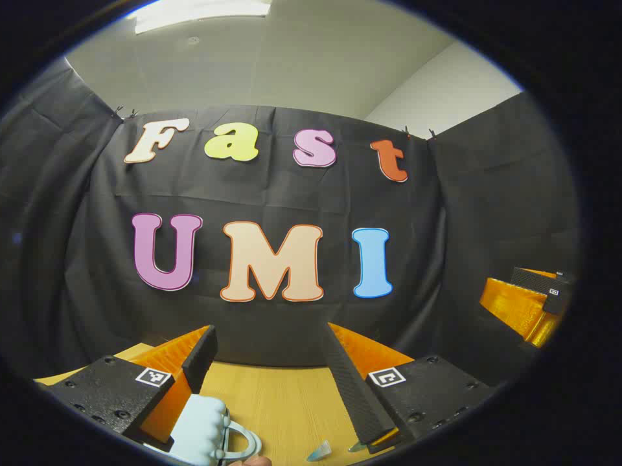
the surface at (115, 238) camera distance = 20.7 in
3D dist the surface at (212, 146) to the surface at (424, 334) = 45.9 in
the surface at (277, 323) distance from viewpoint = 24.9 in
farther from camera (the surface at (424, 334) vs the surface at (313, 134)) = the surface at (313, 134)
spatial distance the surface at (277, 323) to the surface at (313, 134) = 33.6 in
